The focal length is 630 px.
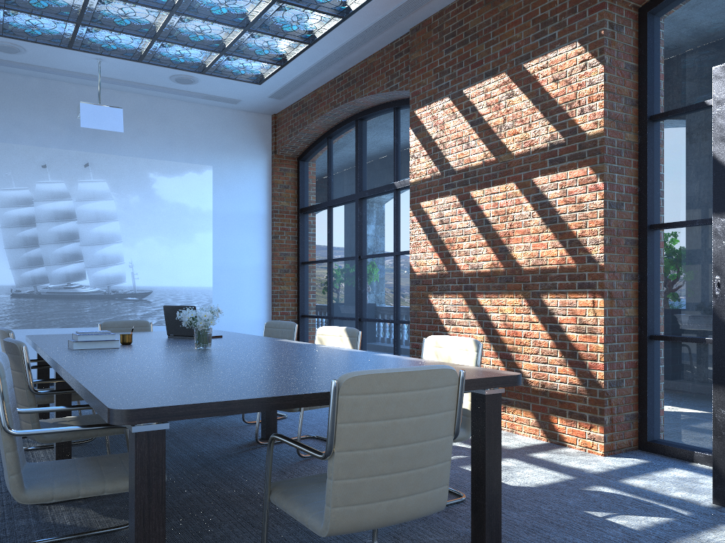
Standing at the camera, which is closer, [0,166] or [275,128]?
[0,166]

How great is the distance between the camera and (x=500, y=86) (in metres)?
5.47

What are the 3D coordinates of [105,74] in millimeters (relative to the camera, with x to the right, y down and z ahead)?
(-3272, -2833, 7998)

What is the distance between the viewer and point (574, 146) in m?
4.79

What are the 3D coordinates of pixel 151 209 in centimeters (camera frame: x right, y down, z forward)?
(-297, -123, 886)

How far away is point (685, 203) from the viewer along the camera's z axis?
4.53 metres

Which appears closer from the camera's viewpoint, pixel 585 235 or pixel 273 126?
pixel 585 235

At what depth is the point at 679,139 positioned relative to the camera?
15.0 feet

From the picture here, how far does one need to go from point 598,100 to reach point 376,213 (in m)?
3.84

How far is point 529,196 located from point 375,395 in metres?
3.57

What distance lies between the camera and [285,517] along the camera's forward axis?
10.9 feet

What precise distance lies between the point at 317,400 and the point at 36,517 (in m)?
1.99

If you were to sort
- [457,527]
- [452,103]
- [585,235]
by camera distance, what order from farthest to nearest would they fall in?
[452,103], [585,235], [457,527]

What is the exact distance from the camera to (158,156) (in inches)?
351

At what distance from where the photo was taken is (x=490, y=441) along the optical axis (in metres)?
2.88

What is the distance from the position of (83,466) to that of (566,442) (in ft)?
11.5

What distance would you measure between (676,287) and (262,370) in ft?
10.6

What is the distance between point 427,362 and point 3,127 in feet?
23.3

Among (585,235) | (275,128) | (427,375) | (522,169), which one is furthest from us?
(275,128)

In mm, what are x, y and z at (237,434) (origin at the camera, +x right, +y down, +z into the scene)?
(-1056, 1168, 5302)

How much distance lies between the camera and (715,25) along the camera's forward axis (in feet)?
14.3

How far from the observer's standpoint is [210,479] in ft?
13.1

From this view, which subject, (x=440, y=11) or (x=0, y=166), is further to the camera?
(x=0, y=166)
